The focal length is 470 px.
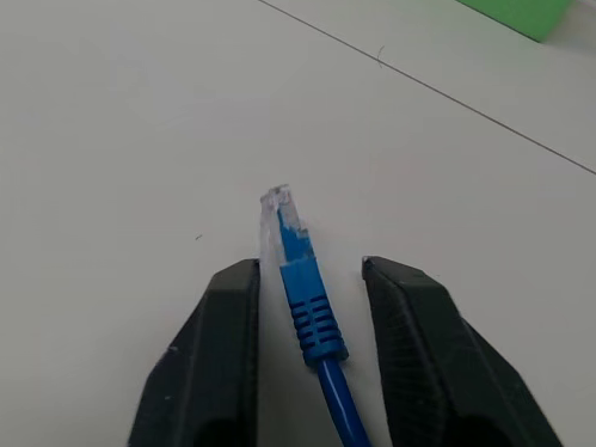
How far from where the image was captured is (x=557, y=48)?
0.262m

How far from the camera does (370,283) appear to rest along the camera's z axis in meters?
0.088

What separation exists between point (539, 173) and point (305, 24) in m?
0.108

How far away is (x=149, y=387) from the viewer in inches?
2.48

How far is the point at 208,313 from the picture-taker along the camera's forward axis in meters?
0.071

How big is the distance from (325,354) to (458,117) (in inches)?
4.97

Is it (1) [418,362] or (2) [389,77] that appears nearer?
(1) [418,362]

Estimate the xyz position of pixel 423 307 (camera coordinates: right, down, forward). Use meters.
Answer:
(0.019, 0.013, 0.073)

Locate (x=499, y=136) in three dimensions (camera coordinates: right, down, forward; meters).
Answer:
(0.075, -0.032, 0.180)

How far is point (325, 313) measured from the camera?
0.091 metres

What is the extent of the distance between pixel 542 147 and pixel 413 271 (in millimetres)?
126

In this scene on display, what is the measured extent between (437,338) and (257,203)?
0.198 feet

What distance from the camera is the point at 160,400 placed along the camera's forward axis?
0.061 meters

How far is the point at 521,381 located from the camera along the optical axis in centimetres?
6.5

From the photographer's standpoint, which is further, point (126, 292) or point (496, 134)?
point (496, 134)

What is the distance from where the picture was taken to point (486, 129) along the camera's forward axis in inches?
7.14
